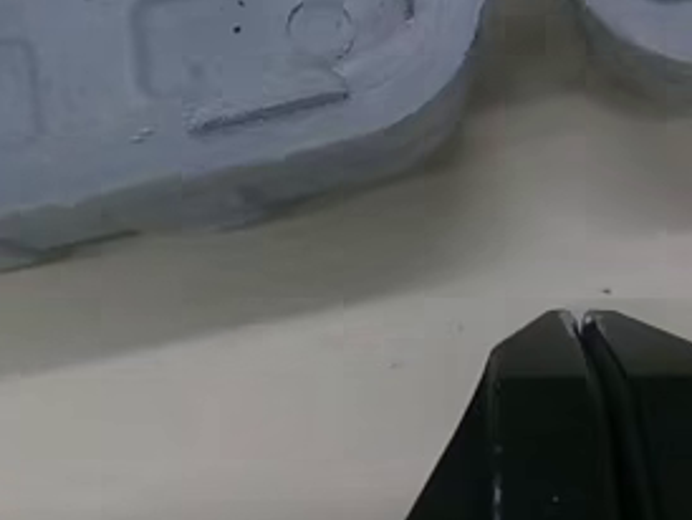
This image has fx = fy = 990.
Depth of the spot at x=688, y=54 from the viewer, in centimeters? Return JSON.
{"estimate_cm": 8.8}
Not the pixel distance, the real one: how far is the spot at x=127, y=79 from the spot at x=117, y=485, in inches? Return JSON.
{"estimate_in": 1.8}
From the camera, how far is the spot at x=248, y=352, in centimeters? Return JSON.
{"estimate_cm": 11.4}
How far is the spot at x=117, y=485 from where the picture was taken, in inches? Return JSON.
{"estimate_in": 4.5}
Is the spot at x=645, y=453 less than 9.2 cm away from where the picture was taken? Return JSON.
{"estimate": true}
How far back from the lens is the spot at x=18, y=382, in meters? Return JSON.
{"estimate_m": 0.120}
